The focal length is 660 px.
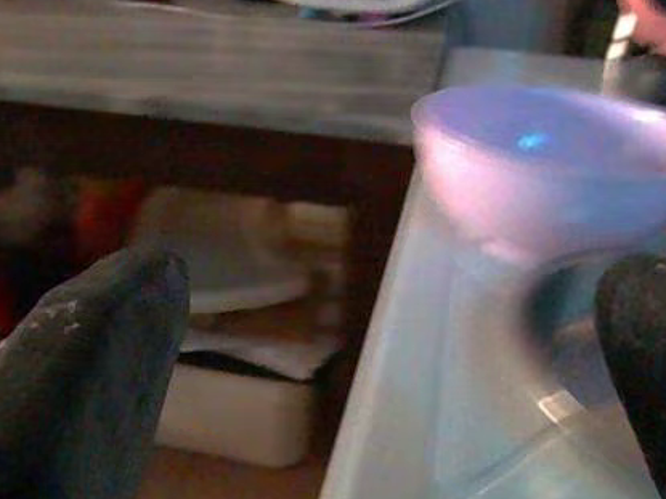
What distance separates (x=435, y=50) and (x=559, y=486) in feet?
2.082

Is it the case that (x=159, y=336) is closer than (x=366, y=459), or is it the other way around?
(x=159, y=336)

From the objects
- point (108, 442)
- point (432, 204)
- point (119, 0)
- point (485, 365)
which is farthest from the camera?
point (119, 0)

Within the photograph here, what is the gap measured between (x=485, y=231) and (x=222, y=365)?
72.2cm

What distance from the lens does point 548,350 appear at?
240mm

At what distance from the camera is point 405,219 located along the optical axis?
0.378 metres

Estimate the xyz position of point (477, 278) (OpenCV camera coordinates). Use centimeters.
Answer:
(7.0, 1.4, 31.6)

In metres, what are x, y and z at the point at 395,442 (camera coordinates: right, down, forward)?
(0.021, 0.065, 0.219)

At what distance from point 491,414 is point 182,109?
413mm

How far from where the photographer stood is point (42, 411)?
0.202ft

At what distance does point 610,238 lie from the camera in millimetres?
287

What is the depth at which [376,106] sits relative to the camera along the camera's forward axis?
559mm

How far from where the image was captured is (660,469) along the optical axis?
0.264 ft

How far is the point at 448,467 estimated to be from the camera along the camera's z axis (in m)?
0.209

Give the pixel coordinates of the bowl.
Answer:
(556, 161)

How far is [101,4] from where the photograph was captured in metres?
0.892

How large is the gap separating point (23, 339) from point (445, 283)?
25.9cm

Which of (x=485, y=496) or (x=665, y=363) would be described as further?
(x=485, y=496)
